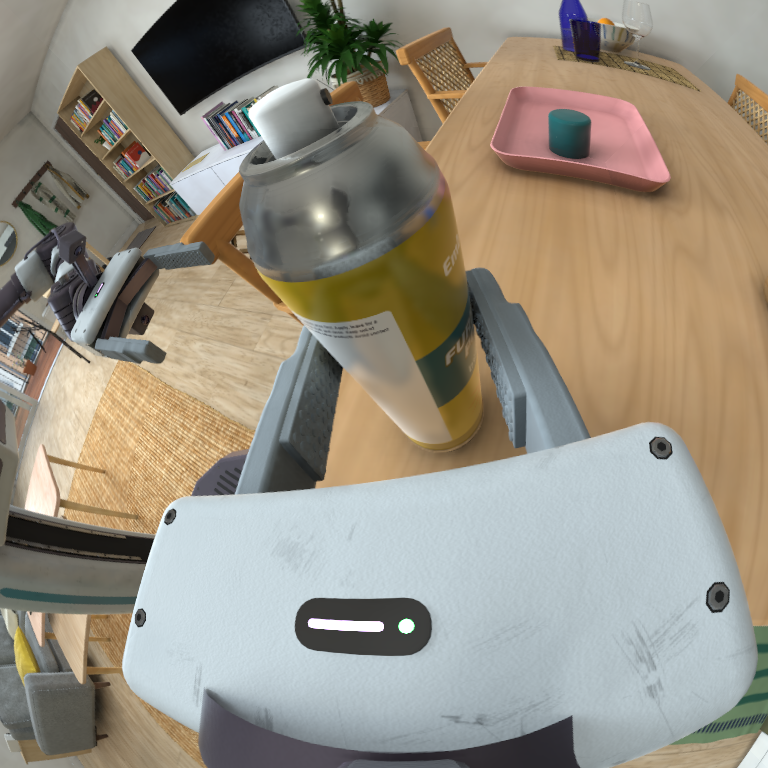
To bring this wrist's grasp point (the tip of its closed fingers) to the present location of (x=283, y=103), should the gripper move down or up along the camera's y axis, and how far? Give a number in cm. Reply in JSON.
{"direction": "up", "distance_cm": 1.6}

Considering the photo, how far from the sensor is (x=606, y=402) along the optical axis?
19.1 cm

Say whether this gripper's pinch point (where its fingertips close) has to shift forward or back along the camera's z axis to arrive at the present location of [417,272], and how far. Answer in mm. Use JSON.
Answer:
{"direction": "back", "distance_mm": 72}

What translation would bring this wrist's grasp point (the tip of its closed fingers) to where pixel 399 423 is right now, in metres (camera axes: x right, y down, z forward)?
(0.000, 0.056, 0.022)

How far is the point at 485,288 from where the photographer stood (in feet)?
0.348

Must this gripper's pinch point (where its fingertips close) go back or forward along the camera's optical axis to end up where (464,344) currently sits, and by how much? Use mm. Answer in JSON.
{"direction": "back", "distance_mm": 31}

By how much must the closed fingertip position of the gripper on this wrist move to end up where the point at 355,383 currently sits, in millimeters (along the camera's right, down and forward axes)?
(-30, 36, 117)

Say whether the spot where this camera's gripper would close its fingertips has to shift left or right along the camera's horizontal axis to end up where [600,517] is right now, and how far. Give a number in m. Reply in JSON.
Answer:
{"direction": "right", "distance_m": 0.021}

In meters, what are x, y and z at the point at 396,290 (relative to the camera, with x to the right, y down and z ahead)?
(0.003, -0.021, 0.071)

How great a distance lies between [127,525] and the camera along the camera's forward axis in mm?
1228

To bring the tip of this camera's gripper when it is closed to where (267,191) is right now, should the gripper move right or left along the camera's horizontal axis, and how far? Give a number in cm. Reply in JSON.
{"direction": "left", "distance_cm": 3.0}

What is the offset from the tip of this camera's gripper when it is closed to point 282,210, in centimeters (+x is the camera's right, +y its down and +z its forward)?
(-2.7, 0.3, -8.7)

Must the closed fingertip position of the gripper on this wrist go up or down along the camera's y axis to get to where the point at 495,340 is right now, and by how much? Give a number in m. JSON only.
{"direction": "down", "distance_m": 0.025}

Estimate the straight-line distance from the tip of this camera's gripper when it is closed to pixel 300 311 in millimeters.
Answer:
71

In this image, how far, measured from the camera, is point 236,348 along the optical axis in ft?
4.652

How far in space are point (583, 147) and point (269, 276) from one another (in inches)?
16.78

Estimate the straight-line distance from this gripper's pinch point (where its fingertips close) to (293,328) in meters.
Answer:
1.280

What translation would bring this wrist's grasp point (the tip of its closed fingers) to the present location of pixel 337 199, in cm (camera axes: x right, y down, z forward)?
(-1.6, 0.3, -8.8)

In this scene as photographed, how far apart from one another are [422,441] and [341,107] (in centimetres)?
16.4
